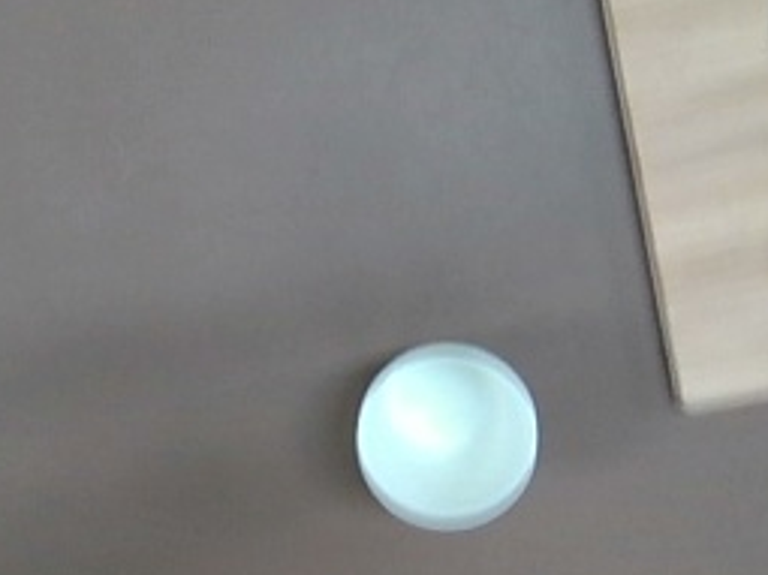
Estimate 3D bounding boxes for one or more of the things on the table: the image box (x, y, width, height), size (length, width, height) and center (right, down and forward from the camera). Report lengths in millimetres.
- small white bowl: [355, 343, 184, 190], [79, 77, 73], [27, 64, 550] mm

